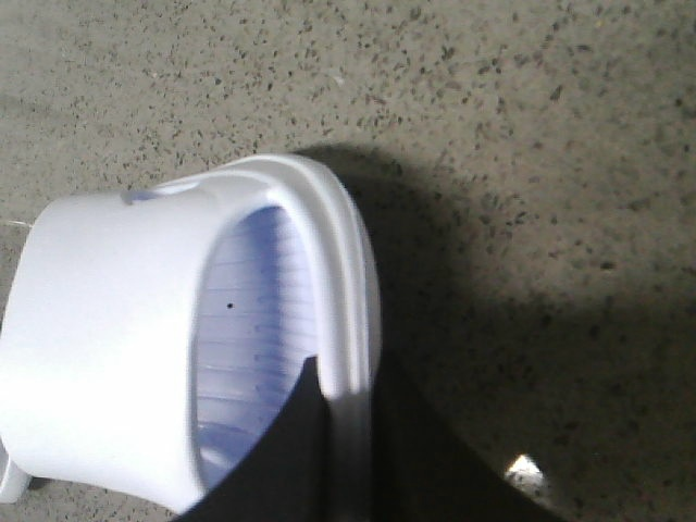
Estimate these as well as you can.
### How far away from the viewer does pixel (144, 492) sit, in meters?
0.129 m

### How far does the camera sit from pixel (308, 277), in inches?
5.8 in

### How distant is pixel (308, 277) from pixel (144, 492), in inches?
2.6 in

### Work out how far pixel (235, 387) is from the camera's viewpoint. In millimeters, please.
157 mm

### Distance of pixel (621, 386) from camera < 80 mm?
No

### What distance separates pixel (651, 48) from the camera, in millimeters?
115 mm

